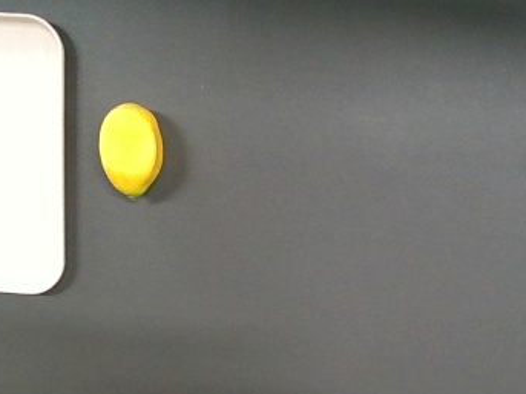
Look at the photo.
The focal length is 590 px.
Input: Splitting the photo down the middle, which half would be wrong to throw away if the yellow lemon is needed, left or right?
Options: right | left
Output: left
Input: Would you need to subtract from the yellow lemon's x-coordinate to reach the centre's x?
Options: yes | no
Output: no
